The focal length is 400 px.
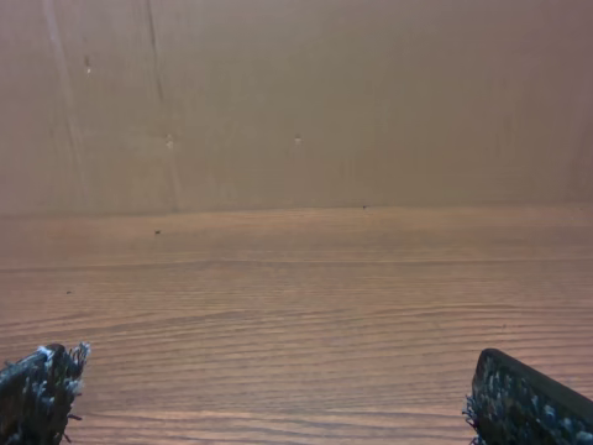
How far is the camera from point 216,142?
604mm

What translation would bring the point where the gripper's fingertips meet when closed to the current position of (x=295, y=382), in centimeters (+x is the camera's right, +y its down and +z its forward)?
(0.3, 9.6, 23.3)

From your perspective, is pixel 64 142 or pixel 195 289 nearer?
pixel 195 289

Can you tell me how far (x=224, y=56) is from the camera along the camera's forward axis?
555 millimetres

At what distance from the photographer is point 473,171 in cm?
63.0

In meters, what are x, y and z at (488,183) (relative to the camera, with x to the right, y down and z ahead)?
(0.301, -0.061, 0.640)

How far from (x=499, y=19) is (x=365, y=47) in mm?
181

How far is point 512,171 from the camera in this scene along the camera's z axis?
0.632 meters

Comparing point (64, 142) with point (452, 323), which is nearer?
point (452, 323)

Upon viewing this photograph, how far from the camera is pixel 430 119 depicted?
1.957ft

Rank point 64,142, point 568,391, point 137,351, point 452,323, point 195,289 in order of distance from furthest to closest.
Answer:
point 64,142, point 195,289, point 452,323, point 137,351, point 568,391

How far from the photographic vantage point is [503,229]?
1.862ft

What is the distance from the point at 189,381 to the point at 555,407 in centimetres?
30.9

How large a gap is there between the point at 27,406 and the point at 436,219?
587 mm

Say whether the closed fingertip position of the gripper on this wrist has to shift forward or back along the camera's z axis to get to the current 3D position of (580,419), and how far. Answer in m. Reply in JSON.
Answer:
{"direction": "back", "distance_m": 0.029}

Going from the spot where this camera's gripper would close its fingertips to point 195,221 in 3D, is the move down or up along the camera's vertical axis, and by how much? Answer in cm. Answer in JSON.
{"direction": "up", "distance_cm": 3.5}

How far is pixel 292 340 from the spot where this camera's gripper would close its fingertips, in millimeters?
288

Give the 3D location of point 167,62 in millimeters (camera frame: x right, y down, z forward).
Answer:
(-183, -226, 556)

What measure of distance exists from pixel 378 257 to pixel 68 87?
1.642ft

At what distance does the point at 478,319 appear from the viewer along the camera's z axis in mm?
396

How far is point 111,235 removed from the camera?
575 millimetres

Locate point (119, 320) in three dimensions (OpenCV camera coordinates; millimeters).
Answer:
(-181, 100, 401)

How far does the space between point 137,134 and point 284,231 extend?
10.56 inches

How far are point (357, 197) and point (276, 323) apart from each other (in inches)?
12.14

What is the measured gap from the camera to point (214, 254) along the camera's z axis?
0.520 m

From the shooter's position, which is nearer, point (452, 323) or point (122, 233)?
point (452, 323)

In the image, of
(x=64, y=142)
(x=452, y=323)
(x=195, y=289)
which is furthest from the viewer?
(x=64, y=142)
